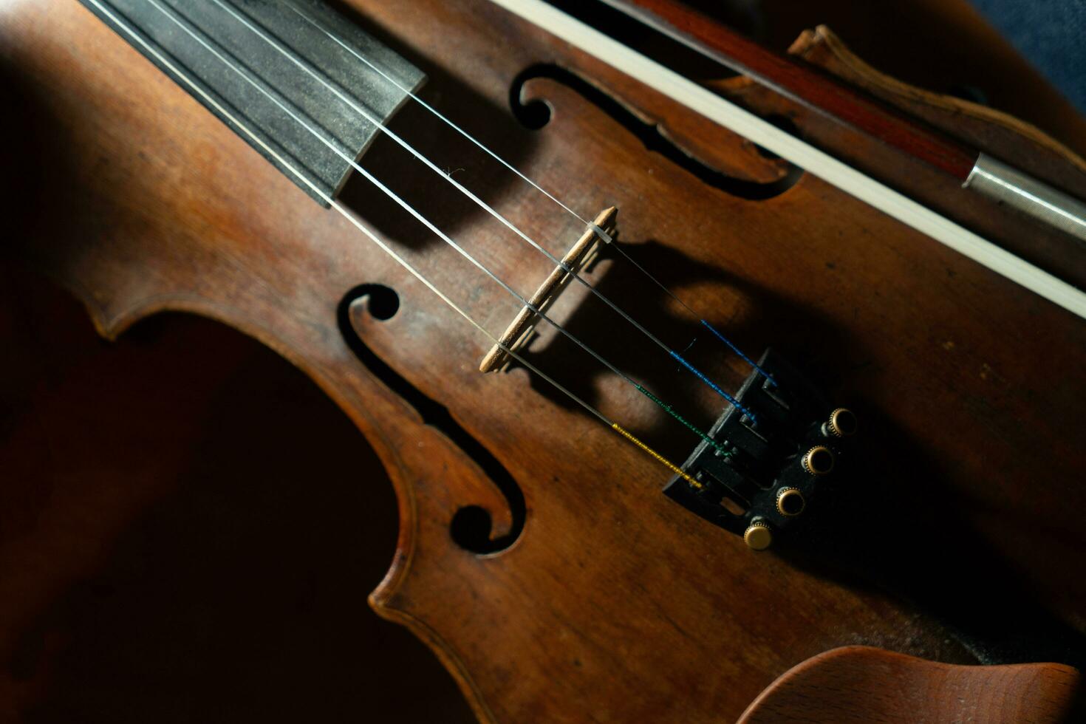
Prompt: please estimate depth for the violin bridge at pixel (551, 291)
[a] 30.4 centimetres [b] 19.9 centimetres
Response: b

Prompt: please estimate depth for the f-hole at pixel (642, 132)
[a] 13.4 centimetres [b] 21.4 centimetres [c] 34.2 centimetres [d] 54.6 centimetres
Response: b

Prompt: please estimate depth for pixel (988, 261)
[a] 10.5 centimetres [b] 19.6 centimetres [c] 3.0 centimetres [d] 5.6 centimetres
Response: b

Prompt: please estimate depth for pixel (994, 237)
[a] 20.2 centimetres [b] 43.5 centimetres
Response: a

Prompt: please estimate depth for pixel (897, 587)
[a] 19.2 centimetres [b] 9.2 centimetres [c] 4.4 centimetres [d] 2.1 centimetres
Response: a

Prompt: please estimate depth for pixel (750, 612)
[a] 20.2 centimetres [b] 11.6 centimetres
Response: a

